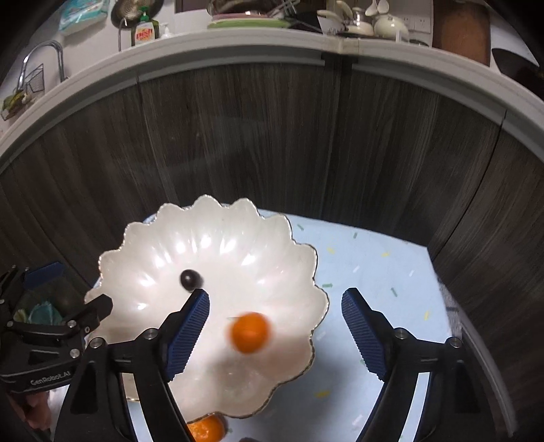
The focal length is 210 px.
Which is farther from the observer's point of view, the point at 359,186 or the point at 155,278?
the point at 359,186

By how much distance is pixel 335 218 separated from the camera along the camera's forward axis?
0.63 m

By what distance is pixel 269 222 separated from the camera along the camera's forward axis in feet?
0.90

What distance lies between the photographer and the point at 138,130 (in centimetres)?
30.7

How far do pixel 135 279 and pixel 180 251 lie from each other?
0.08 m

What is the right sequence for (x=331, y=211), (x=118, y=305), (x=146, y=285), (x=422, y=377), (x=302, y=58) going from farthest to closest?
(x=331, y=211)
(x=302, y=58)
(x=146, y=285)
(x=118, y=305)
(x=422, y=377)

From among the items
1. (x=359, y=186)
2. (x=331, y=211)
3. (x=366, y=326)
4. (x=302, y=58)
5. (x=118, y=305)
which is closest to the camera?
(x=366, y=326)

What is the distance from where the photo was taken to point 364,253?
30.9 cm

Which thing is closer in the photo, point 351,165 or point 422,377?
point 422,377

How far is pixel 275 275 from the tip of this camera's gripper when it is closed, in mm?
136

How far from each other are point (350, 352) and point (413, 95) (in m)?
0.41

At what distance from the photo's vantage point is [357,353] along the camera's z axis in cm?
20.5

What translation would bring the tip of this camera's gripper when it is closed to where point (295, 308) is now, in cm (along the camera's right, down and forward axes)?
(2.2, 4.5, 9.0)

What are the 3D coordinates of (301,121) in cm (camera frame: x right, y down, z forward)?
(6.5, -27.0, 44.4)

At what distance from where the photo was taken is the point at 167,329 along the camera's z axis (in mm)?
74

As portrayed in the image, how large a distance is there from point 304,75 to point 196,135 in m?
0.27

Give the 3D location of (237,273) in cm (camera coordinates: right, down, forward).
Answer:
(-5.0, 5.3, 28.1)

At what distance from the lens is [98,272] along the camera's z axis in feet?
1.52

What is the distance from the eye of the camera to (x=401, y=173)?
34.6 centimetres

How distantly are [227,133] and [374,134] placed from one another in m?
0.31

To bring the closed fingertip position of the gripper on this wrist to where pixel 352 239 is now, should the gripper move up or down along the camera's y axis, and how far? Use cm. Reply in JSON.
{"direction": "up", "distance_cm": 2.8}

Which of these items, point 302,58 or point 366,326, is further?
point 302,58

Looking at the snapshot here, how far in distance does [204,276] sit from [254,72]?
38.8 cm

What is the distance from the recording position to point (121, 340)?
0.18m

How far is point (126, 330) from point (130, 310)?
32mm

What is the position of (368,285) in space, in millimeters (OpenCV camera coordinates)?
(133, 71, 270)

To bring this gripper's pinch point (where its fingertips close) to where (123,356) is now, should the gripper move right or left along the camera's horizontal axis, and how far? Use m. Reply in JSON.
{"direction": "left", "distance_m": 0.062}
